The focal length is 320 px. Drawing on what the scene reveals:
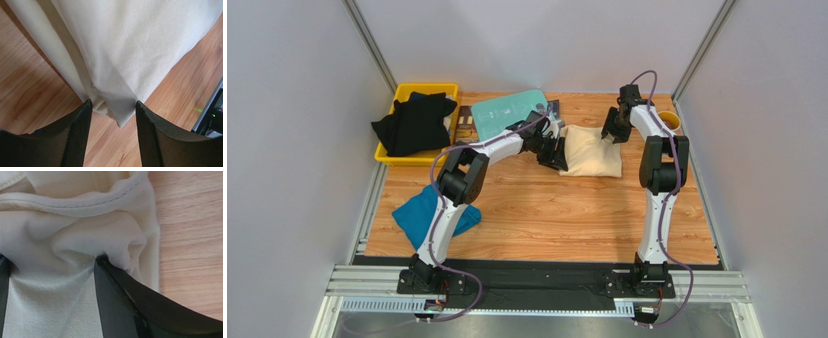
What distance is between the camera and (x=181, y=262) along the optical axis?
0.529ft

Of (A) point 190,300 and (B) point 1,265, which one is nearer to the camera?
(B) point 1,265

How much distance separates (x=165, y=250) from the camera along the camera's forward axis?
0.158 metres

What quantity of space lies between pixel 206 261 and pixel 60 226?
7.2 cm

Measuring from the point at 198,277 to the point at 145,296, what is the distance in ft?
0.240

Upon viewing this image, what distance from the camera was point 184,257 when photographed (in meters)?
0.159

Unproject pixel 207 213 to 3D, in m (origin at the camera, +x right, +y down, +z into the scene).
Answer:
(0.041, -0.018, 0.146)

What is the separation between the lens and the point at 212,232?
152 mm

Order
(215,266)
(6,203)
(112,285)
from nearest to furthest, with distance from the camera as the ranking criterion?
(112,285) → (6,203) → (215,266)

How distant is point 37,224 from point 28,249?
12 mm

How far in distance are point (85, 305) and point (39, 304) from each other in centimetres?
2.3

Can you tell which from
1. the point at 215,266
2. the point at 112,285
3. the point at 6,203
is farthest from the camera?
the point at 215,266

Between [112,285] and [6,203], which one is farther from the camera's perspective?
[6,203]

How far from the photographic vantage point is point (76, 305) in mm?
159

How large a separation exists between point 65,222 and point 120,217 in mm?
24

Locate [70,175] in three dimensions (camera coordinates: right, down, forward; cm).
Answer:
(-1.8, -3.5, 13.5)

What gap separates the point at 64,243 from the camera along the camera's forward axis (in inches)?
5.44

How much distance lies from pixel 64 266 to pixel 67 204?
1.17 inches

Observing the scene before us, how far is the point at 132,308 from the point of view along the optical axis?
0.091 metres

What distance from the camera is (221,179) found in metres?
0.138

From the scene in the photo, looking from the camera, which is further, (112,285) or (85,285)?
(85,285)

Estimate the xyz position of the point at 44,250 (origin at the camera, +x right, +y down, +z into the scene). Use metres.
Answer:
(-0.031, -0.002, 0.142)

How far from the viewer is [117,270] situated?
127 millimetres
